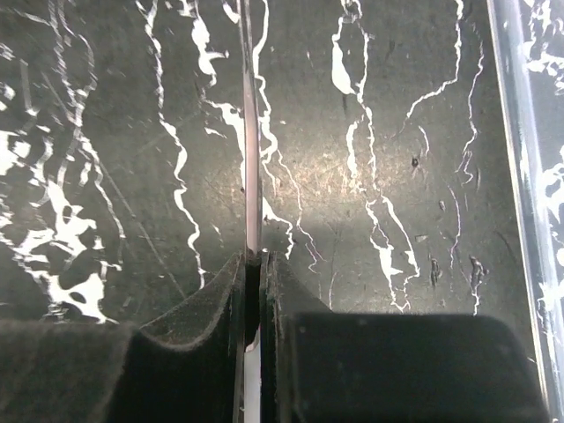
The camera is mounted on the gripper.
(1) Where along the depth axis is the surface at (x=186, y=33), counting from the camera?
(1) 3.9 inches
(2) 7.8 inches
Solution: 2
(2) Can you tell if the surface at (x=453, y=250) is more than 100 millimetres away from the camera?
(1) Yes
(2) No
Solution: 1
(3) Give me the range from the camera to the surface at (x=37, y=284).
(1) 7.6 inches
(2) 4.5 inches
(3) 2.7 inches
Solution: 1
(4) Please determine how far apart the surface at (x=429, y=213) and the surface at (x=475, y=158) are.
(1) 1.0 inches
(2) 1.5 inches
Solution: 2
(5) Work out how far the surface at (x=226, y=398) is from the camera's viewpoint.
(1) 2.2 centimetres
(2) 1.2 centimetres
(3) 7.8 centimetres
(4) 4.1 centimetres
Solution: 3
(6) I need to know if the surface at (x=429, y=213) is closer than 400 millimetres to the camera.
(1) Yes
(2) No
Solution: 1
